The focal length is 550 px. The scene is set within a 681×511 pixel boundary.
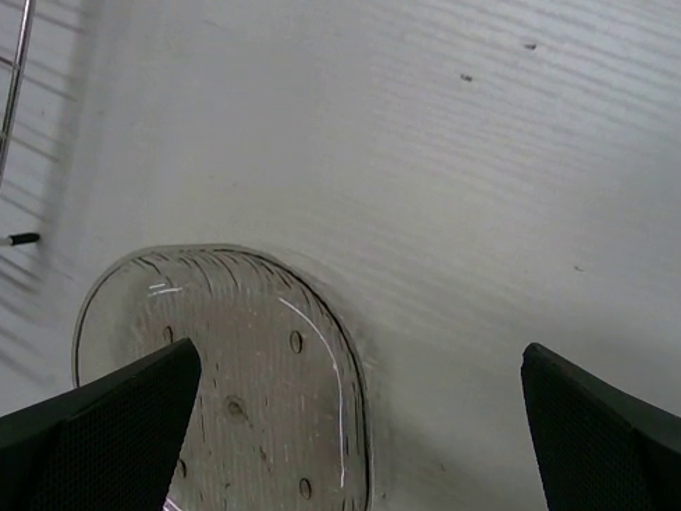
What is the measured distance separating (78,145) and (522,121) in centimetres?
20.2

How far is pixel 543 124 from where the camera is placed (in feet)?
0.579

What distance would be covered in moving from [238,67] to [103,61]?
0.237 feet

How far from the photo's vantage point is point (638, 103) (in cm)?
16.4

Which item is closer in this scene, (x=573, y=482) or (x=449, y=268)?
(x=573, y=482)

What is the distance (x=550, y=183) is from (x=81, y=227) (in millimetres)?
214

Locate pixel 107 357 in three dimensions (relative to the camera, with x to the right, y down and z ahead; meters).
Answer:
(-0.107, 0.047, 0.256)

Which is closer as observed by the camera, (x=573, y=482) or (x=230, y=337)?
(x=573, y=482)

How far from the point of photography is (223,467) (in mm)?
244

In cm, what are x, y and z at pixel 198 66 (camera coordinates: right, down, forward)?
(-5.8, -7.7, 23.4)

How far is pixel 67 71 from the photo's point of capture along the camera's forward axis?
0.872ft

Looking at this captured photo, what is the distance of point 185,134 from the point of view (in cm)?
24.0

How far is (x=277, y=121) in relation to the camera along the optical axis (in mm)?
219

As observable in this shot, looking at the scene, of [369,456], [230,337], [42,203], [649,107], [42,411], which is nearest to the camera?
[42,411]

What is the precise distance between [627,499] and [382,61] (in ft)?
0.534

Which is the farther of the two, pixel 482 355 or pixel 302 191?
pixel 302 191

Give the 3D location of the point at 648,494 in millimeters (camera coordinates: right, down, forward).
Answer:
(45, 35, 74)

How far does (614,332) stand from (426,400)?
0.233 ft

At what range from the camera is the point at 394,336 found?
204mm

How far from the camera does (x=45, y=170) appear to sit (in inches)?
10.94

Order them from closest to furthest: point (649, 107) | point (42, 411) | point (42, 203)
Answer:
point (42, 411) → point (649, 107) → point (42, 203)

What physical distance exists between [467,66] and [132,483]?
0.159 meters

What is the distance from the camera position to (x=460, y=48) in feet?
0.613
